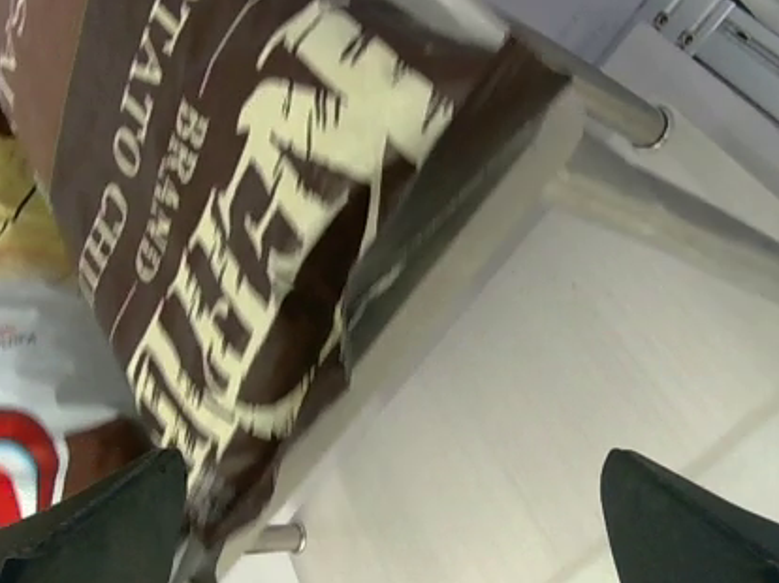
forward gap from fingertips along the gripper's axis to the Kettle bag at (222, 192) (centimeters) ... 7
